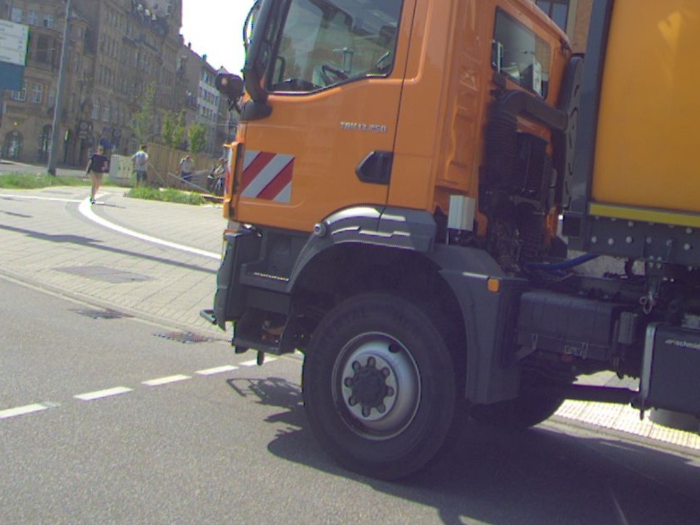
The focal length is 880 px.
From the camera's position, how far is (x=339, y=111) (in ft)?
17.3

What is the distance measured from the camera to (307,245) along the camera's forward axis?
5460 mm

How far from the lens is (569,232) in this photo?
6724mm

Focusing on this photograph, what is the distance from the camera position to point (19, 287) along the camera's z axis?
11.0 meters

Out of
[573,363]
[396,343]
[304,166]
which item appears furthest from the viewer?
[304,166]

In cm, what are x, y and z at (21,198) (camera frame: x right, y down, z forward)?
(-913, -177, 2582)

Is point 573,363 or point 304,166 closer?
point 573,363

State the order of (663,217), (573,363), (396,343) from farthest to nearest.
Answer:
(396,343) → (573,363) → (663,217)

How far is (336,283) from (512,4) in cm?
198

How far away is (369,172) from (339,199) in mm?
260

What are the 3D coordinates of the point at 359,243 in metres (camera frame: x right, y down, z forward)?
(0.07, -0.11, 5.06)

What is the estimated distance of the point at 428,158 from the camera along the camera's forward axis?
494 cm

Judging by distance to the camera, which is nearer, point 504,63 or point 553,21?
point 504,63

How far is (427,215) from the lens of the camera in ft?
16.3

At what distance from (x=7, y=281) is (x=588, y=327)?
28.7 ft

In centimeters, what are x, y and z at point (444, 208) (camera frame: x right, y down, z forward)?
(54, -29, 489)

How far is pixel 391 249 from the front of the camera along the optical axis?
491 cm

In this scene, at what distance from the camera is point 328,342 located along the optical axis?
644 cm

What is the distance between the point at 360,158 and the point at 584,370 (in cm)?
174

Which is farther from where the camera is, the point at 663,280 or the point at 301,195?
the point at 663,280

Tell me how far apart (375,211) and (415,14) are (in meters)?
1.11

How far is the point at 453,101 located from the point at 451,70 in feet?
0.58

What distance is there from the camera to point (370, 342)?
5167 millimetres
